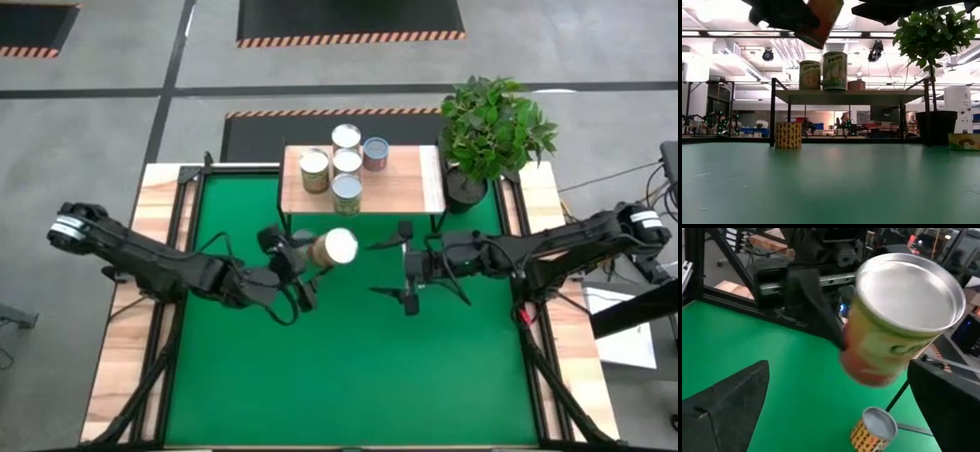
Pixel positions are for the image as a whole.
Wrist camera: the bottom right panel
Along its longest axis, the can @ (901, 318) measures 10.4 cm.
The estimated width of the can @ (901, 318) is 6.6 cm.
From the lens, the can @ (901, 318) is about 12.4 cm away.
